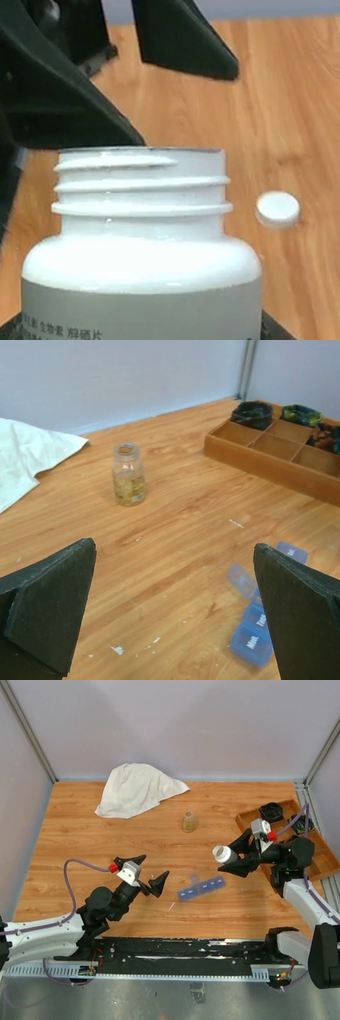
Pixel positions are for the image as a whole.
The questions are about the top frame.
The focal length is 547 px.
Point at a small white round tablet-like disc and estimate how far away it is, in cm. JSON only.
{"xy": [277, 209], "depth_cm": 50.9}
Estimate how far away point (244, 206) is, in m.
0.529
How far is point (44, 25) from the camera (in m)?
0.300
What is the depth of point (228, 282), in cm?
9.7
